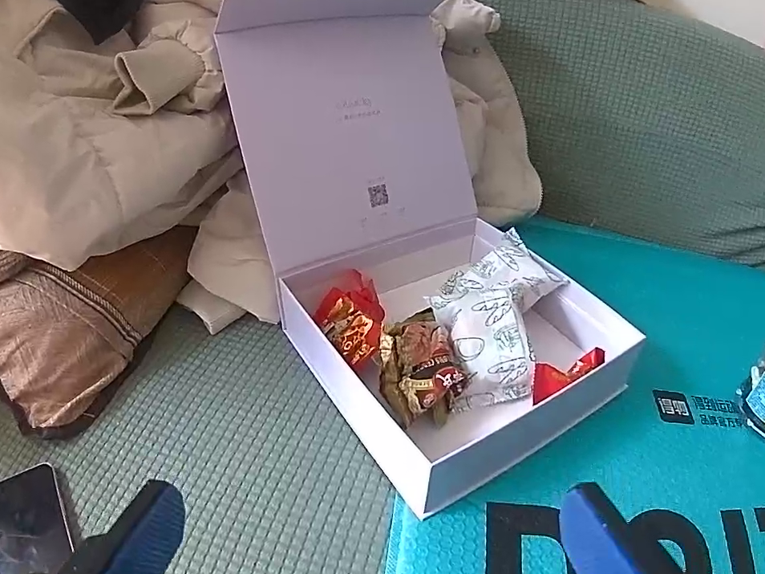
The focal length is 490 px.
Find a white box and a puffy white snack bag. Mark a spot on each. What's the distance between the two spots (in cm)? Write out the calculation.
White box: at (333, 75), depth ~ 39.1 cm
Puffy white snack bag: at (485, 324), depth ~ 36.5 cm
Difference in the image plane ~ 25.3 cm
Depth difference = 39.1 - 36.5 = 2.6 cm
Distance = sqrt(difference in the image plane**2 + depth difference**2) = sqrt(25.3**2 + 2.6**2) = 25.4 cm
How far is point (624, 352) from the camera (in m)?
0.341
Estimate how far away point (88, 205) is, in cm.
29.7
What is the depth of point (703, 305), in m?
0.489
